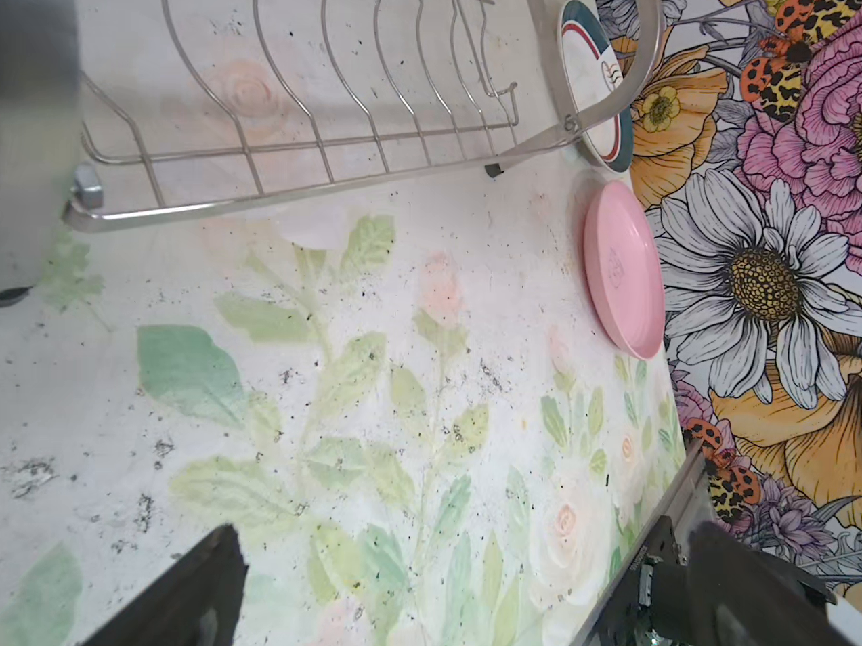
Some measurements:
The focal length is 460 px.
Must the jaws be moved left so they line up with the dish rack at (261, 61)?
Yes
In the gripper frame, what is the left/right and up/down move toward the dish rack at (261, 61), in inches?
Left by 4.3 in / up by 3.2 in
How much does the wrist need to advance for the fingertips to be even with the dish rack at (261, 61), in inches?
7.8 in
